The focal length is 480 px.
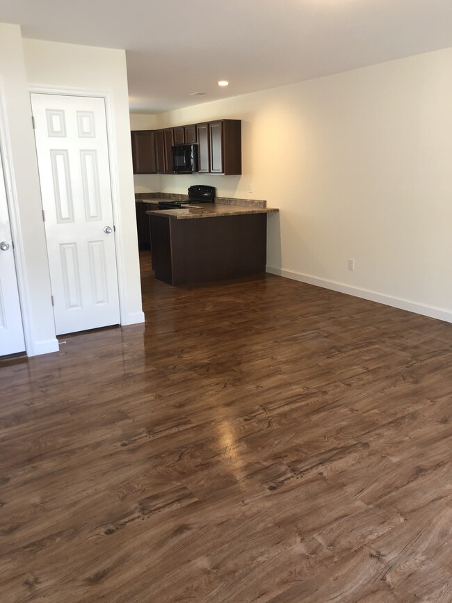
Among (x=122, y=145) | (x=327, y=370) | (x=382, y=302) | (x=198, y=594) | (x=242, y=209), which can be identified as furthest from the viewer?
(x=242, y=209)

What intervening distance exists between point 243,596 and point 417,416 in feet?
5.42

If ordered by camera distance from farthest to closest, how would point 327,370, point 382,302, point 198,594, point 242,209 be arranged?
1. point 242,209
2. point 382,302
3. point 327,370
4. point 198,594

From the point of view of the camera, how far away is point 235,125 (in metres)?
6.96

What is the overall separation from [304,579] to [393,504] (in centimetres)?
60

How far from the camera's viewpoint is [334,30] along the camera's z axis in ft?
12.1

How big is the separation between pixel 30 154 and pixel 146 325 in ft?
6.04

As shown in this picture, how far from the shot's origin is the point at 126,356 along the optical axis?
396cm

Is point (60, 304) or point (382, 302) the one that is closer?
point (60, 304)

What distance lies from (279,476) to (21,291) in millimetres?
2633

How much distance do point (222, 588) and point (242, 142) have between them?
633cm

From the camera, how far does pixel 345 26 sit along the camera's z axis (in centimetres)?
360

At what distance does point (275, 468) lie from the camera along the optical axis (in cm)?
243

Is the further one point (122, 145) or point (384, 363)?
point (122, 145)

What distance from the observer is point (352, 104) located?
5320mm

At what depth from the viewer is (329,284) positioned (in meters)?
6.04

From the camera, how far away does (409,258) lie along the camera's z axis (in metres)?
4.96

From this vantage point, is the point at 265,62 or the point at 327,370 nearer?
the point at 327,370

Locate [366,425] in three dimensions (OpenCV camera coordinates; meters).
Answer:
(0.82, 0.72, 2.82)

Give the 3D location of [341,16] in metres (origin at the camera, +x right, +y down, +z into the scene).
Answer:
(0.79, -1.97, 3.35)

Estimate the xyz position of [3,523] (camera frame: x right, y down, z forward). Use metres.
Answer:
(-0.96, 0.95, 2.08)

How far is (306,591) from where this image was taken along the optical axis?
67.9 inches

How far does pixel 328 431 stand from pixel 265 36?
3037 mm
